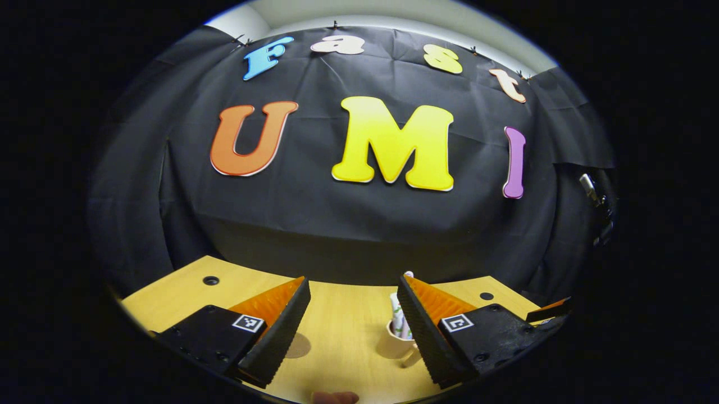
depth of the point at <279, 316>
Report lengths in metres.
0.079 metres.
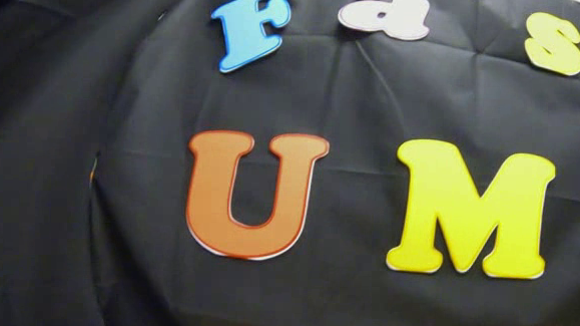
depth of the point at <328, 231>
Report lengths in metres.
0.633 metres.
